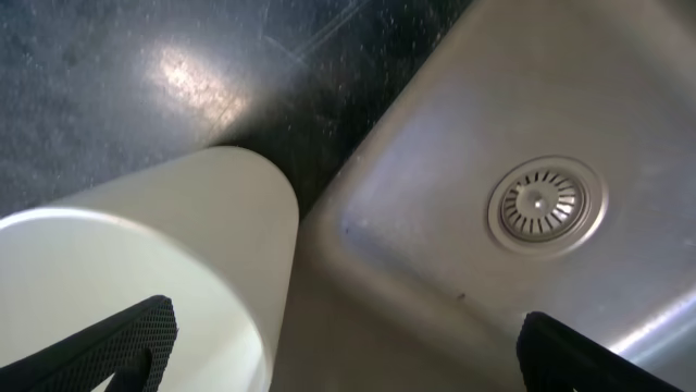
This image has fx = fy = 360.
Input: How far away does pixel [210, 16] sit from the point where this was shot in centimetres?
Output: The camera is 12.9 centimeters from pixel [210, 16].
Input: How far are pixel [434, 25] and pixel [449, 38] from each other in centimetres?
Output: I get 0.8 centimeters.
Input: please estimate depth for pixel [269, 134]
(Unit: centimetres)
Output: It's 14.8 centimeters away.
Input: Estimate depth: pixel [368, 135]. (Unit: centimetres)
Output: Somewhere near 14.7 centimeters.
